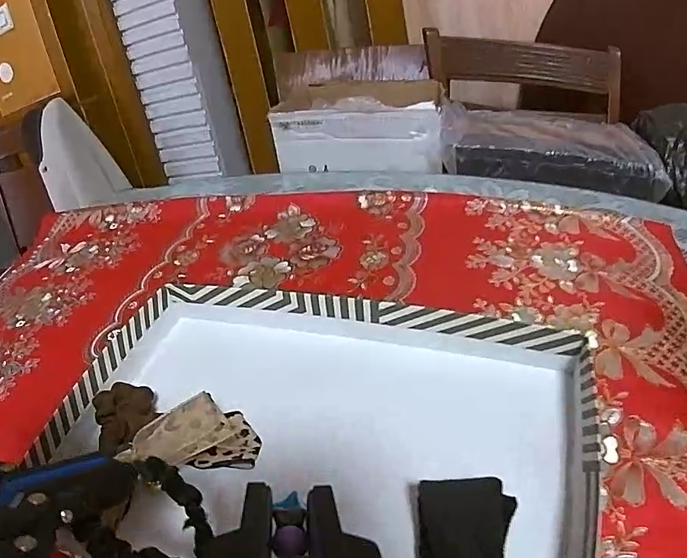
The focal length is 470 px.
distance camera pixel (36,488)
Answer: Roughly 12.6 centimetres
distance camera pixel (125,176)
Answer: Roughly 119.7 centimetres
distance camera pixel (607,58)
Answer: Roughly 72.2 centimetres
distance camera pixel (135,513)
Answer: Roughly 23.2 centimetres
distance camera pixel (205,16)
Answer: Roughly 105.7 centimetres
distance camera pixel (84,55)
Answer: Roughly 100.5 centimetres
